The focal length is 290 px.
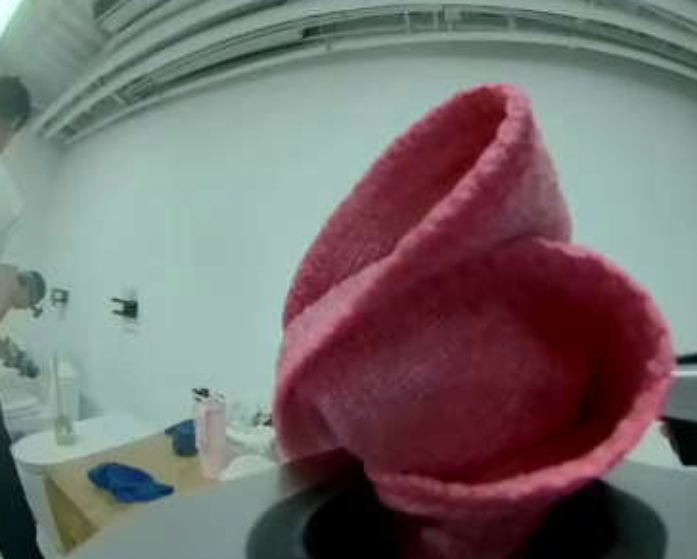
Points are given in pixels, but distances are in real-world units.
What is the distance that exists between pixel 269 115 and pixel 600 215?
1.80 m

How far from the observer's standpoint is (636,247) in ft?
2.62

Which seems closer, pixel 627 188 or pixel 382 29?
pixel 627 188

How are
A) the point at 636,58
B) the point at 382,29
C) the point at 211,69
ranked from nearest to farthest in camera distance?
1. the point at 636,58
2. the point at 382,29
3. the point at 211,69

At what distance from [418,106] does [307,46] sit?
83.1 centimetres

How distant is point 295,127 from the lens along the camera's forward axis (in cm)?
152.2

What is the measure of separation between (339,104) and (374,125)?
0.874ft

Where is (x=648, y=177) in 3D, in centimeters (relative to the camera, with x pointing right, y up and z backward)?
(129.8, 50.9, -80.8)

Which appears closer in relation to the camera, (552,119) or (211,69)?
(552,119)

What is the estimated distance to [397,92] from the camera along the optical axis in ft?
4.39

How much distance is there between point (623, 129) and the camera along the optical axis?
0.88 metres

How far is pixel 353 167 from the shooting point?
1339 mm

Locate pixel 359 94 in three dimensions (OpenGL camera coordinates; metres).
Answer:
(0.007, 0.973, -1.420)

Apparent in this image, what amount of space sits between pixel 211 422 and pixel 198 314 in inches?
33.21

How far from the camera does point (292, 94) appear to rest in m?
1.59

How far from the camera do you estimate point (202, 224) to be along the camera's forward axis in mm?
1640

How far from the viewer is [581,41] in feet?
2.83
